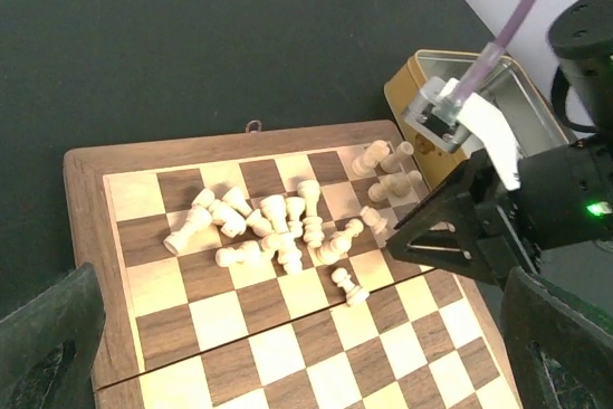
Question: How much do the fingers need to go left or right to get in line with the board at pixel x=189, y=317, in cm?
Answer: left 6.9

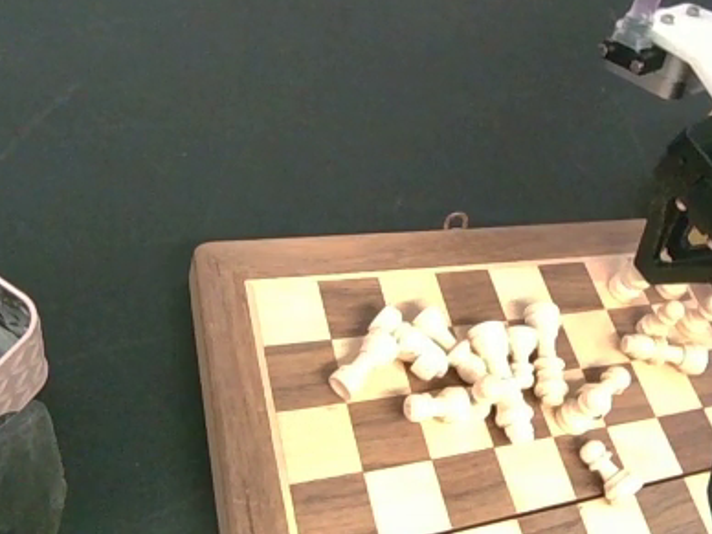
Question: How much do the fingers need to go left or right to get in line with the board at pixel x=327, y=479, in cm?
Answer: left 2.5

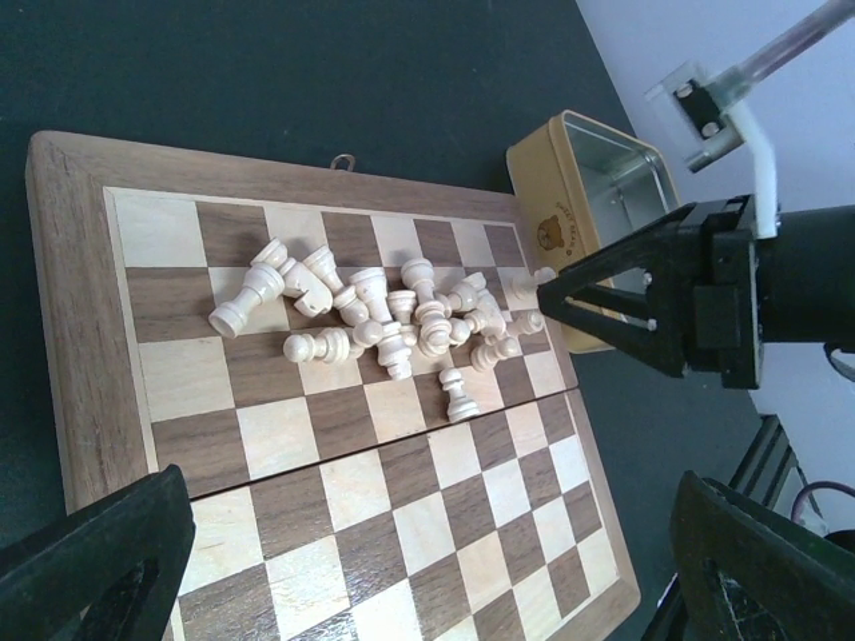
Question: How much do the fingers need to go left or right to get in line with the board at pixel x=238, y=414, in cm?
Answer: left 7.7

